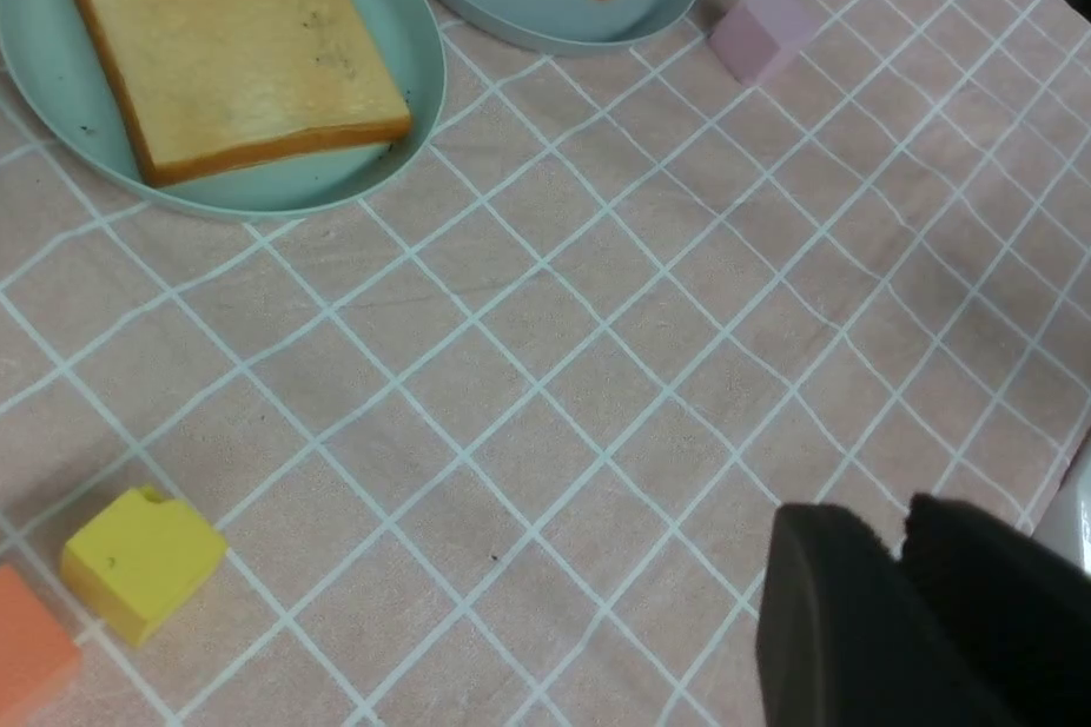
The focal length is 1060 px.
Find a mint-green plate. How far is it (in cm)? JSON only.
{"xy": [285, 180], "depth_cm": 44.2}
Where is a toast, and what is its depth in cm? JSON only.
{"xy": [249, 74], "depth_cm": 44.2}
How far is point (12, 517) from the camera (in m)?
0.34
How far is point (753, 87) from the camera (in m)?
0.59
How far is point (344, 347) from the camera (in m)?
0.42
